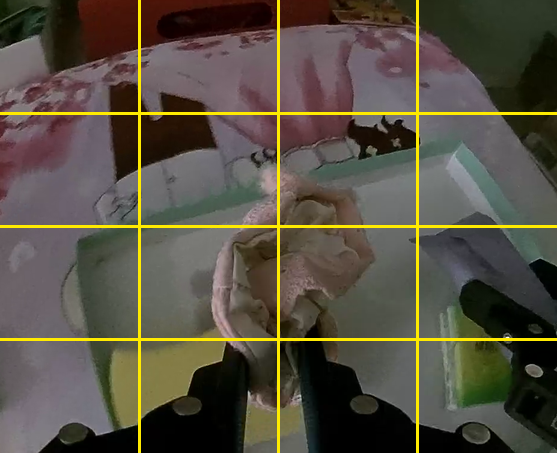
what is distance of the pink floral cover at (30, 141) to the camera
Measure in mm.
about 255 mm

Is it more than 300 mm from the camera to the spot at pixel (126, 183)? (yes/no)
no

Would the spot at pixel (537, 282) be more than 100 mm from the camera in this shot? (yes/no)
yes

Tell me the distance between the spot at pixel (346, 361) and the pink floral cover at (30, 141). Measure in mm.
about 294 mm

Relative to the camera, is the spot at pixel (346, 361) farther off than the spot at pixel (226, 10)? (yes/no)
no

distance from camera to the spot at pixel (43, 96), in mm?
about 283 mm

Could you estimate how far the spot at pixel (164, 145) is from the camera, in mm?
about 268 mm

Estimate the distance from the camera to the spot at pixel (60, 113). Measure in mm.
about 274 mm

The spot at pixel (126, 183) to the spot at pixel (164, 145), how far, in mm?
about 44 mm

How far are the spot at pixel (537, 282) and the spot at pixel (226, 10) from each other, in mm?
about 434 mm

